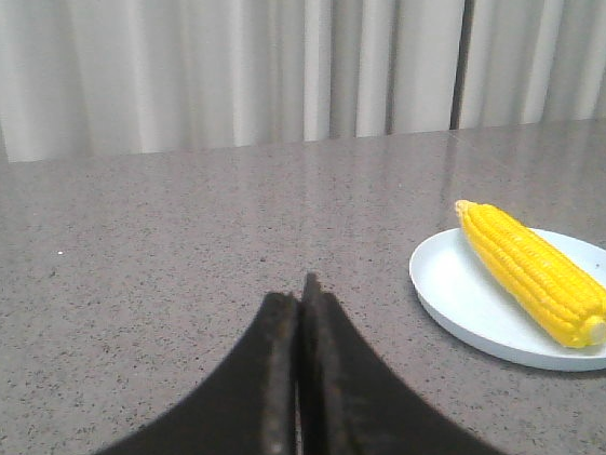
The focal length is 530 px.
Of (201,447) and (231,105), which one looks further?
(231,105)

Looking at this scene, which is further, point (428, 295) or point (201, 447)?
point (428, 295)

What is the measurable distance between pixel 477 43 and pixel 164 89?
47.9cm

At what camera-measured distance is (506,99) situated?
2.896 ft

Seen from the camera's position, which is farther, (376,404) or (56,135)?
(56,135)

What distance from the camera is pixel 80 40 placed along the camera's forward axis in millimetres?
691

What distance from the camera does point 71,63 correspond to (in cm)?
70.1

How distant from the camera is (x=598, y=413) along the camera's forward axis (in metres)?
0.324

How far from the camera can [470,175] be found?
2.203ft

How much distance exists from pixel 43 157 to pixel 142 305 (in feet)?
1.340

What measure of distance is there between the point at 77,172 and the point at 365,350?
66.9 cm

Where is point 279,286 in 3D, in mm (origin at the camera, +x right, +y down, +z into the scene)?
(-20, 49, 443)

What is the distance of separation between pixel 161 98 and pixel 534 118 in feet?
2.000

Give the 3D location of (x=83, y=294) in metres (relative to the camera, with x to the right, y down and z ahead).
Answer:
(-0.178, 0.054, 0.435)

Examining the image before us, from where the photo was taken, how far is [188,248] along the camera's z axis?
0.503 m

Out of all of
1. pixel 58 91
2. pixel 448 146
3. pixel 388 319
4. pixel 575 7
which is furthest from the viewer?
pixel 575 7

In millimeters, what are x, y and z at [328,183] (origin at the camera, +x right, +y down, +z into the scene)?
(32, -55, 649)

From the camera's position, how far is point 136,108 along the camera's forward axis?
2.394 feet

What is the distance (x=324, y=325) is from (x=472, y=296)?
1.148 ft

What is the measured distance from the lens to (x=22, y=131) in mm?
700

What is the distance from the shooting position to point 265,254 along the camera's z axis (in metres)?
0.492

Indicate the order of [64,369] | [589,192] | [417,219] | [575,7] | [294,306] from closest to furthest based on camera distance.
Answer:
[294,306], [64,369], [417,219], [589,192], [575,7]

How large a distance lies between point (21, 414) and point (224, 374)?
0.299m
